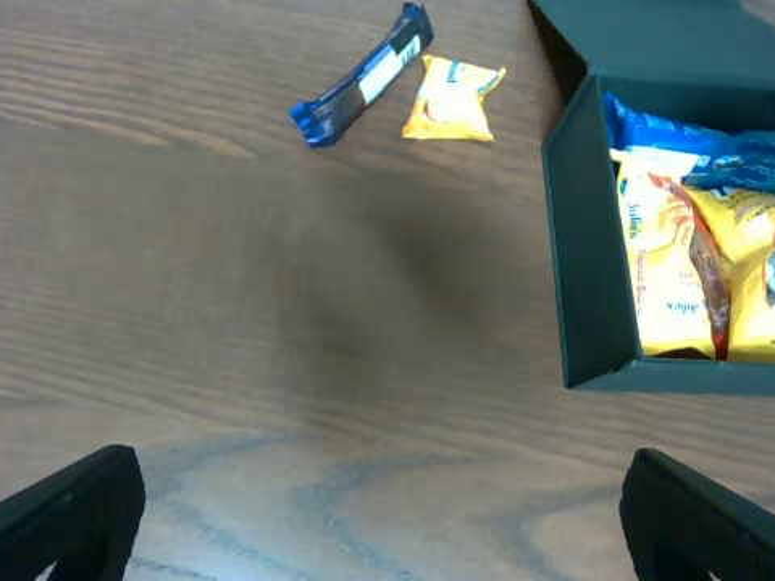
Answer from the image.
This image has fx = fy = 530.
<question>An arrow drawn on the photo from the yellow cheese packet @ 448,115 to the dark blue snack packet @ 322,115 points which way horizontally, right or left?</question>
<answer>left</answer>
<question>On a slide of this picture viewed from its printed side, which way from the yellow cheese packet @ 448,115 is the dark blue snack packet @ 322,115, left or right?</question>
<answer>left</answer>
